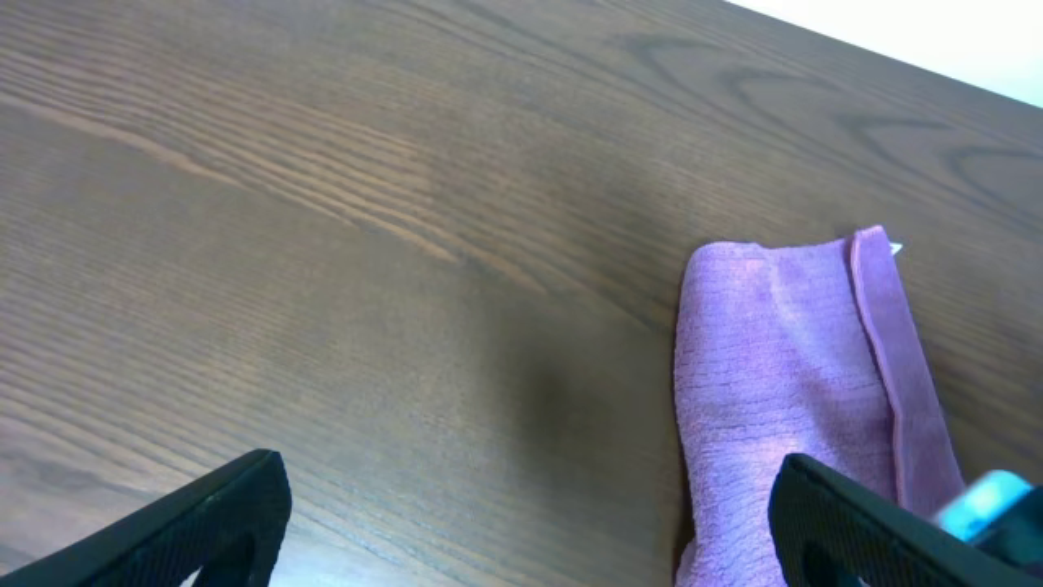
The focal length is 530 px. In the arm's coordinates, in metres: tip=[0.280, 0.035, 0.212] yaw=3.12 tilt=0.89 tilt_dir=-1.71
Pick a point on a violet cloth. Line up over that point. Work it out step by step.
Violet cloth: pixel (802, 377)
Going straight down, the gripper lands at: (468, 515)
Gap right in the picture ≈ 0.218 m
Gap up in the picture ≈ 0.087 m
Picture right, in the arm's axes = (cos(yaw), sin(yaw)) = (cos(3.12), sin(3.12)) = (-1.000, 0.022)
Picture up, in the arm's axes = (-sin(yaw), cos(yaw)) = (-0.022, -1.000)
Move = gap right × picture right + gap up × picture up = 0.218 × (-1.000, 0.022) + 0.087 × (-0.022, -1.000) = (-0.220, -0.082) m
New position = tip + move = (0.280, 0.035) + (-0.220, -0.082) = (0.060, -0.047) m
Distance to move = √((-0.220)² + (-0.082)²) = 0.235 m
Lined up before the move (within 0.02 m)? 0.235 ≥ 0.02, so no
